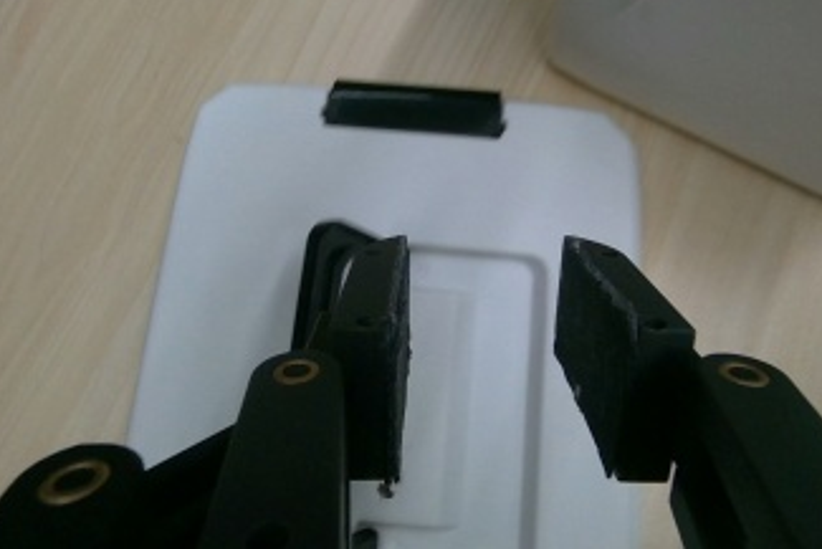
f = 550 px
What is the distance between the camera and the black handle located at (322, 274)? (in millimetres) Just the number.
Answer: 185
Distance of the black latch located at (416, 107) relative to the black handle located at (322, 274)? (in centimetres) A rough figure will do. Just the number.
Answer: 8
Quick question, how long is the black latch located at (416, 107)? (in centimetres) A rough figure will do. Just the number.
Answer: 7
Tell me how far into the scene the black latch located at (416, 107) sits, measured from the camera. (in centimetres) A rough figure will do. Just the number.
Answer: 21
